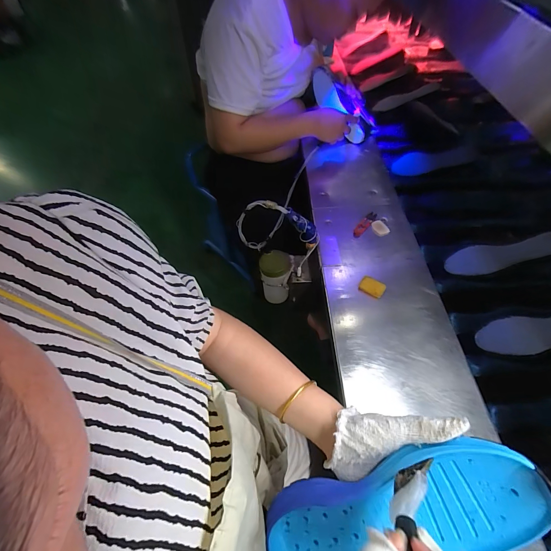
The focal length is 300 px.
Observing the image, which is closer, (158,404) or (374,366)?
(158,404)

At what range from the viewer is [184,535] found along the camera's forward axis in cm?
17.3

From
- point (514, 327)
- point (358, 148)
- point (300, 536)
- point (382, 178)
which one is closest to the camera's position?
point (300, 536)

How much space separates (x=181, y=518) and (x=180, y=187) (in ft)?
4.477

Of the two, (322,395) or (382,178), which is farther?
(382,178)

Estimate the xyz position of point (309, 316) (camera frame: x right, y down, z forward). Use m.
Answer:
(0.154, 0.184, 1.367)

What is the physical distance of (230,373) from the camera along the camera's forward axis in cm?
36.2

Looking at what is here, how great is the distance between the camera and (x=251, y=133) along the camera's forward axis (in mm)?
829

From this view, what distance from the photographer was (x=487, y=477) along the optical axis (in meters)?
0.258

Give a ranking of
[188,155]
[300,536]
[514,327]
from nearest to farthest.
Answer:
[300,536] → [514,327] → [188,155]

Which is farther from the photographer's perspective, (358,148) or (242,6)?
(358,148)

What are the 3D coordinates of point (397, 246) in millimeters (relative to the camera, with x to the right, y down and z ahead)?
(295, -69, 730)

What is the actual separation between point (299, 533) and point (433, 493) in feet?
0.472

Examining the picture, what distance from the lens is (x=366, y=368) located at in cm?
55.4

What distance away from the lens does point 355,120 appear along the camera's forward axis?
2.962ft

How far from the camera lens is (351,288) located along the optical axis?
2.162 feet

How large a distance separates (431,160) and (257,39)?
60.6 cm

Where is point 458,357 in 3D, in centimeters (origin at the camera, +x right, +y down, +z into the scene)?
(34.1, 15.3, 56.2)

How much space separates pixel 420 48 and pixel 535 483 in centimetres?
207.9

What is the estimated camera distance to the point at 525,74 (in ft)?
1.456

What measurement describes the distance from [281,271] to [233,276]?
80.9cm

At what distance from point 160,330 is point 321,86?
96.4 cm

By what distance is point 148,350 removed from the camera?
0.215m
